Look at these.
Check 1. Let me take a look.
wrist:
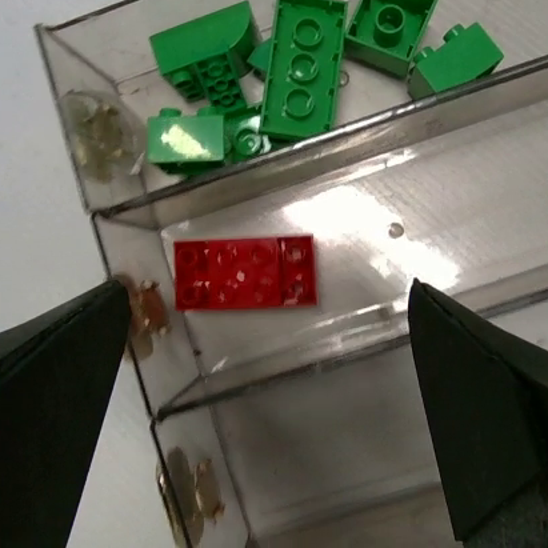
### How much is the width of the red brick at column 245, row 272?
31 mm

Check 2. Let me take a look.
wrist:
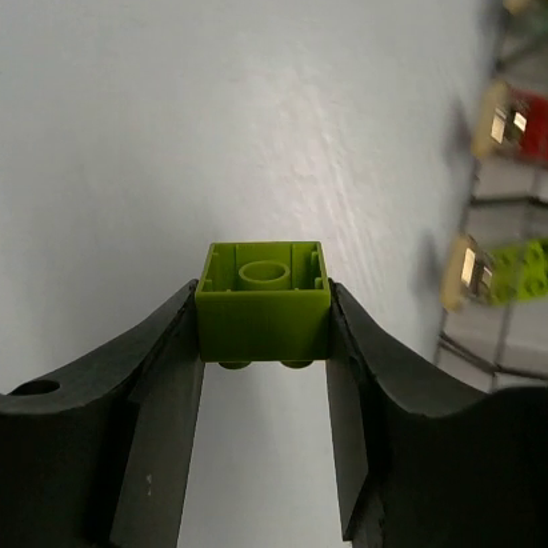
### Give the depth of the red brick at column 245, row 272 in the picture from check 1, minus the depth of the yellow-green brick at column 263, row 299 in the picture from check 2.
110 mm

